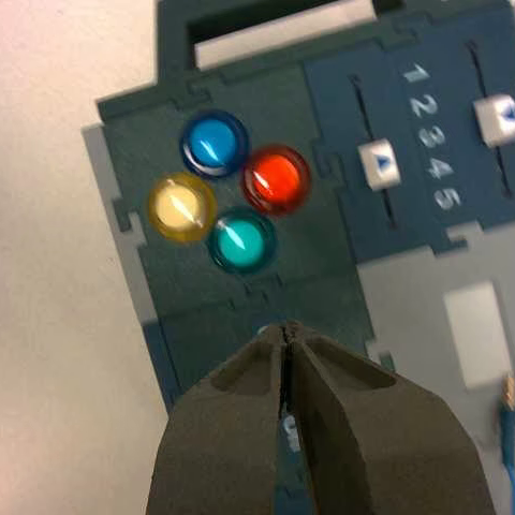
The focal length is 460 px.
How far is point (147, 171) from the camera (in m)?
0.218
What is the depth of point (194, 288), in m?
0.223
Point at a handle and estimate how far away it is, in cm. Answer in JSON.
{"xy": [218, 21], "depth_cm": 22.0}
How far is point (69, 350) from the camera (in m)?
0.317
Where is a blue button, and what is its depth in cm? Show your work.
Pixel: (211, 138)
Endpoints: (189, 143), (237, 143)
Apparent span = 237 - 189 = 48 px
Actual span ≈ 2.2 cm
Depth = focal length · actual span / apparent span = 460 · 2.2 / 48 = 21.1 cm
